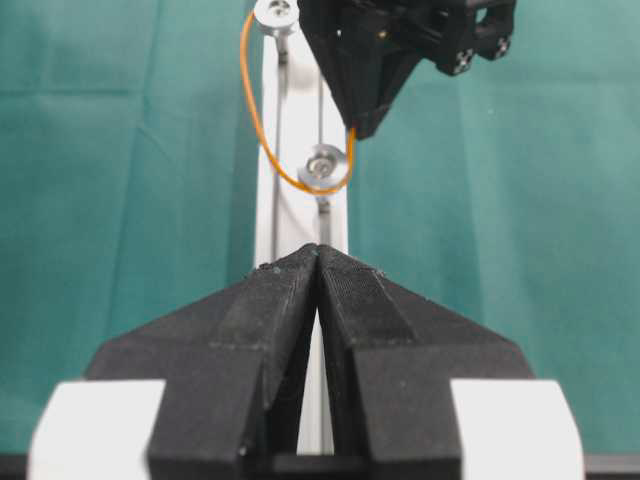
### How much distance lies between pixel (86,246) and pixel (302,166), point to point (meters)?
roughly 0.166m

### Pixel (86,246) is how far from the camera (meters)?
roughly 0.448m

### Could you tell me how far apart pixel (467,198) and pixel (465,193) really are (meters)?
roughly 0.004m

### I'd like the distance from the camera to pixel (207,101). [meters]
roughly 0.505m

### Range to pixel (280,209) (meters)?
roughly 0.453m

